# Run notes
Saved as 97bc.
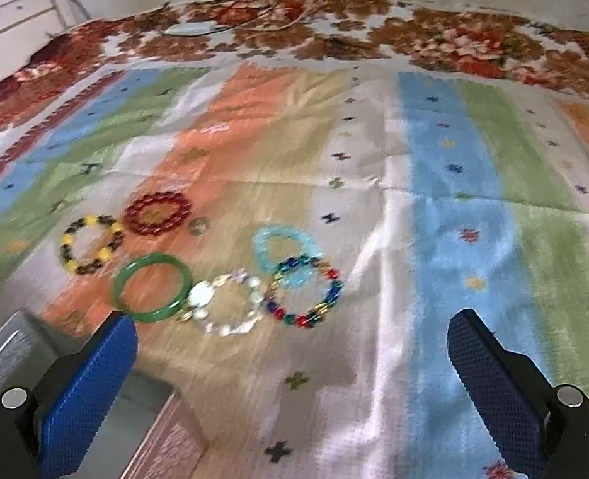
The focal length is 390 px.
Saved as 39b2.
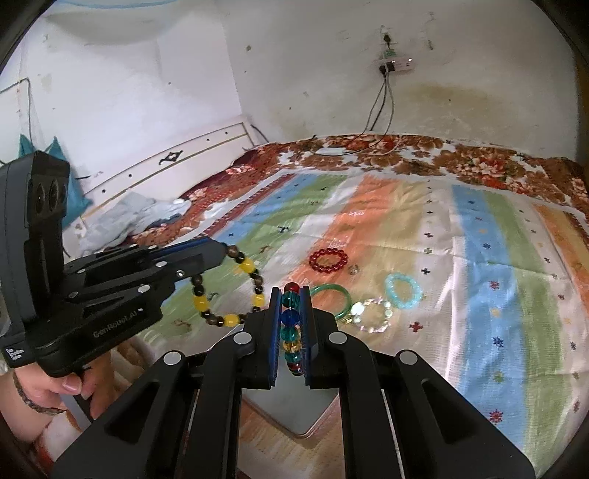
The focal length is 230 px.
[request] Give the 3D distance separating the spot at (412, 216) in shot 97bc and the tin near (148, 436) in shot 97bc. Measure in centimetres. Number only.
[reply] 31.4
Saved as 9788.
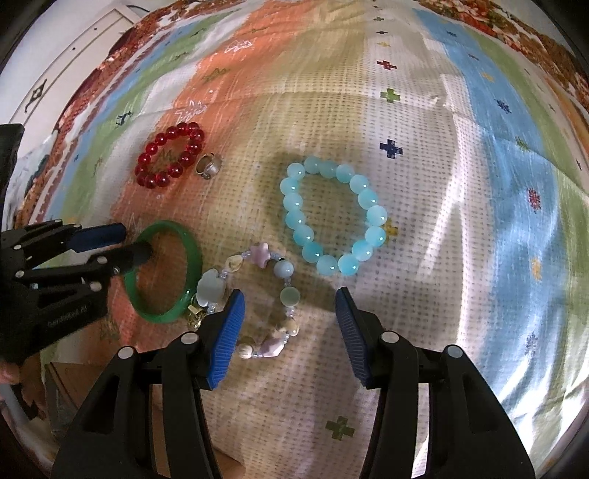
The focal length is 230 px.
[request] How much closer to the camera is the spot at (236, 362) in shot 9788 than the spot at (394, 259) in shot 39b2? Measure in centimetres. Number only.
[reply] 28.0
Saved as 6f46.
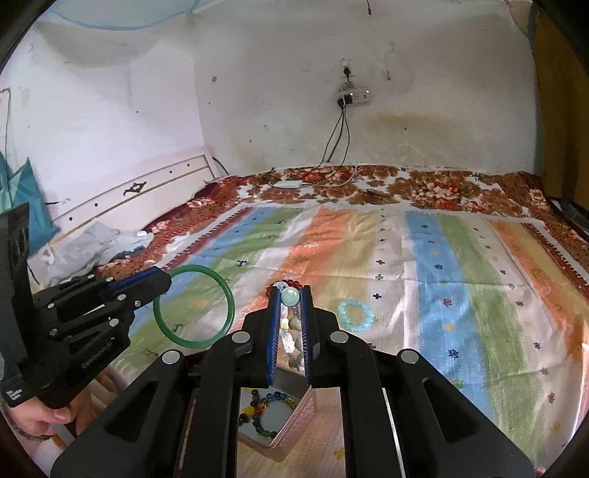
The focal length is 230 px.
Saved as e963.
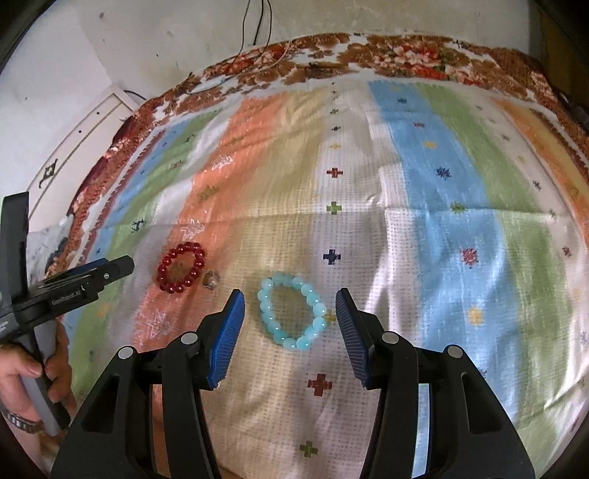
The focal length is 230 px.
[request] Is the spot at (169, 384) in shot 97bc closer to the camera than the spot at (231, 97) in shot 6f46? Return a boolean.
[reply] true
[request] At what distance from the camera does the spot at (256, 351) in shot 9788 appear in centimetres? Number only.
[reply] 11.6
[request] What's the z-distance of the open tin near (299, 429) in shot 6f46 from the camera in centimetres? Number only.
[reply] 18.4
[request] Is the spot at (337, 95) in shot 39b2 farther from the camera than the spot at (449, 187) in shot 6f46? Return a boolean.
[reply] true
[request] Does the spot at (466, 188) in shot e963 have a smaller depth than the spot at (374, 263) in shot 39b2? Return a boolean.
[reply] true
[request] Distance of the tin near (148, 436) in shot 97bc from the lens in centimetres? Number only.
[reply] 16.0
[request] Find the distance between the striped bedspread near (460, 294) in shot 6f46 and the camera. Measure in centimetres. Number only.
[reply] 35.2
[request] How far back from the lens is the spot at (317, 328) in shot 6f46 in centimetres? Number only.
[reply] 8.7
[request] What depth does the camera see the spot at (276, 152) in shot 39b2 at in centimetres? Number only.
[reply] 118.0
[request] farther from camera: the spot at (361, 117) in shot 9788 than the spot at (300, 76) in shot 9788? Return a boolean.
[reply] false
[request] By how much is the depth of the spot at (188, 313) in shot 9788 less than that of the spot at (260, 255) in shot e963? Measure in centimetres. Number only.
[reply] 10.9
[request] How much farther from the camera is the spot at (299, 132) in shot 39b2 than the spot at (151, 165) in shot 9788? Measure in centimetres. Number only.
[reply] 106.9
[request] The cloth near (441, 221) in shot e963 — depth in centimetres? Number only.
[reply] 20.0
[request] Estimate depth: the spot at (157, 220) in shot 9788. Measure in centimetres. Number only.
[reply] 15.6
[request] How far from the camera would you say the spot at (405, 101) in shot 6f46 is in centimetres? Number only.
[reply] 85.5
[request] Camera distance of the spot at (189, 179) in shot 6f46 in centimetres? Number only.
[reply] 122.7
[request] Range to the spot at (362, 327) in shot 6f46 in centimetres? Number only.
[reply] 34.3
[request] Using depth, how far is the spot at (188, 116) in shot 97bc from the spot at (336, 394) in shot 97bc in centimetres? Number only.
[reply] 48.9
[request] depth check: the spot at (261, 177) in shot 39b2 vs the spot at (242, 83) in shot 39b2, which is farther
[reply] spot at (242, 83) in shot 39b2
